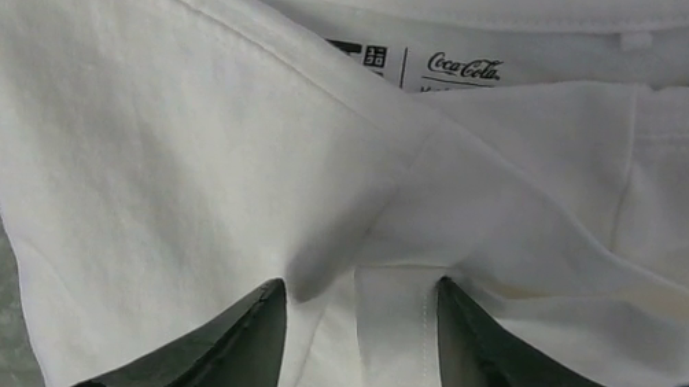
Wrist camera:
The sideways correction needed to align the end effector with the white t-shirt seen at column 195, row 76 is 40 mm left.
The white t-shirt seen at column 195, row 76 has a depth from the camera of 131 mm.
